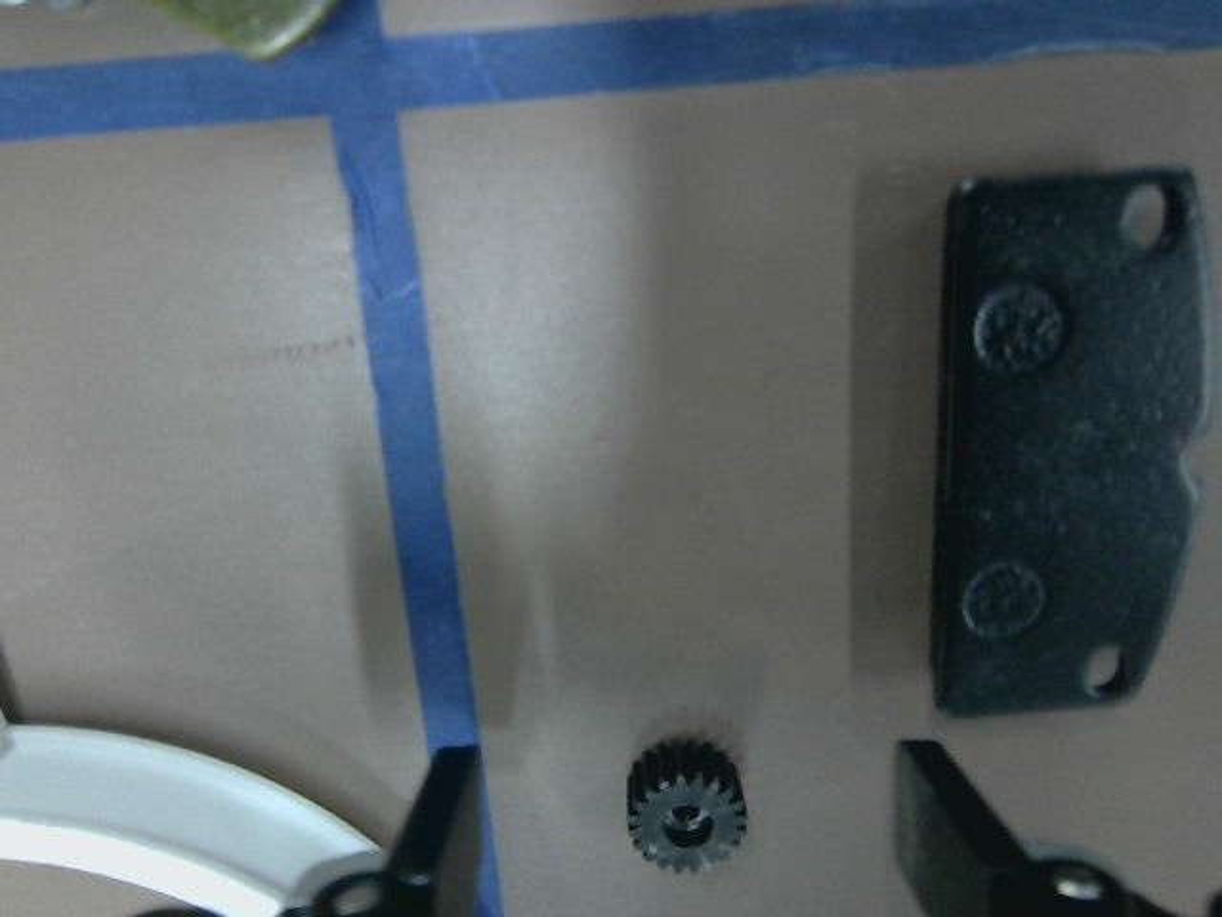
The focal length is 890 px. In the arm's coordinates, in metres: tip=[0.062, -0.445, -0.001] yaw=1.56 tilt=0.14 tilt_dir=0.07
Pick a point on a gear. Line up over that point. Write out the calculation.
Gear: at (688, 820)
Going straight down, the gripper lands at: (684, 779)
Gap right in the picture ≈ 0.000 m
Gap up in the picture ≈ -0.008 m
Picture right, in the arm's axes = (cos(yaw), sin(yaw)) = (cos(1.56), sin(1.56)) = (0.011, 1.000)
Picture up, in the arm's axes = (-sin(yaw), cos(yaw)) = (-1.000, 0.011)
Move = gap right × picture right + gap up × picture up = 0.000 × (0.011, 1.000) + (-0.008) × (-1.000, 0.011) = (0.008, 0.000) m
Target = tip + move = (0.062, -0.445) + (0.008, 0.000) = (0.070, -0.445) m
Distance to move = √(0.008² + 0.000²) = 0.008 m
Lined up before the move (within 0.02 m)? 0.008 < 0.02, so yes
